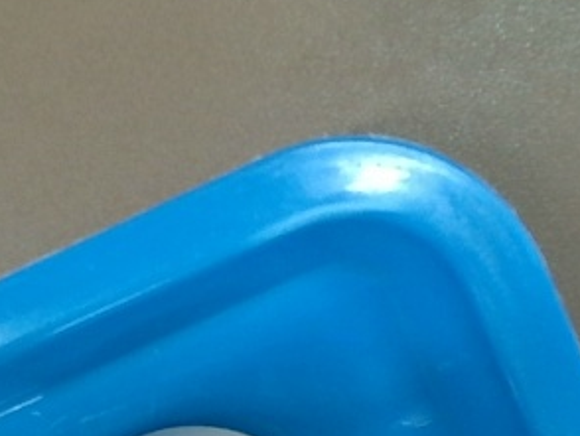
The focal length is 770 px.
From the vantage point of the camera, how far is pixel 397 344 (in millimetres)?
164

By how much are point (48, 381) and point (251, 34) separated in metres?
0.087

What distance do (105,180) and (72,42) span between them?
31 mm

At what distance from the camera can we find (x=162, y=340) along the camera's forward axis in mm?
161

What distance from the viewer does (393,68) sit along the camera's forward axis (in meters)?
0.169

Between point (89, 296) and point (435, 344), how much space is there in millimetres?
72

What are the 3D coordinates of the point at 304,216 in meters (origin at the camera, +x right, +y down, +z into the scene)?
(0.002, 0.000, 0.136)

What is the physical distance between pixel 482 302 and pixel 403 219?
0.067ft

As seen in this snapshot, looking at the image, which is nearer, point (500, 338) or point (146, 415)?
point (500, 338)

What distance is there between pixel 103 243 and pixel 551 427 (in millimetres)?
87

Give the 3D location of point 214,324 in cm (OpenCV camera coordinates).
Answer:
(-1.6, 2.3, 16.3)

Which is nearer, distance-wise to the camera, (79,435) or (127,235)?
(127,235)

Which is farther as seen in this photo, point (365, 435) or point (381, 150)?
point (365, 435)

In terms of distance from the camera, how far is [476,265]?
0.137 meters

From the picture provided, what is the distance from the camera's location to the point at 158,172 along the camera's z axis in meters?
0.168

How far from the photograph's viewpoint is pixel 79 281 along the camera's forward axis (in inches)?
5.26

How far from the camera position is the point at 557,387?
0.136 metres

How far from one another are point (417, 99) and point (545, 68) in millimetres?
28

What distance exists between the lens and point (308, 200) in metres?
0.136

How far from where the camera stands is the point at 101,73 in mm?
168

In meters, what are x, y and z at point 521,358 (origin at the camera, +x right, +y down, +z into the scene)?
(0.041, 0.025, 0.137)
